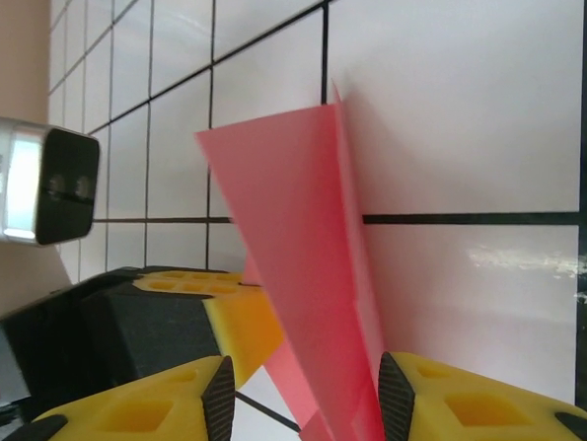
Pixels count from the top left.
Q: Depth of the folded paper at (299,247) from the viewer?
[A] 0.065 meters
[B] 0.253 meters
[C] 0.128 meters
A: C
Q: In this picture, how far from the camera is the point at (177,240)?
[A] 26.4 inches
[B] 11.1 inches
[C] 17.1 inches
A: B
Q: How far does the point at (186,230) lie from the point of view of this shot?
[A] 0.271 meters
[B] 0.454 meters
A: A
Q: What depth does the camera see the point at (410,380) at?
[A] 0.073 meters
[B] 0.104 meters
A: A
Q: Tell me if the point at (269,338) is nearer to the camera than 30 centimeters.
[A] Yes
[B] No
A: A
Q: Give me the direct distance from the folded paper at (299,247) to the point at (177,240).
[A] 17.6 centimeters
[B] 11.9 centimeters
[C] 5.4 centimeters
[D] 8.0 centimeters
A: A
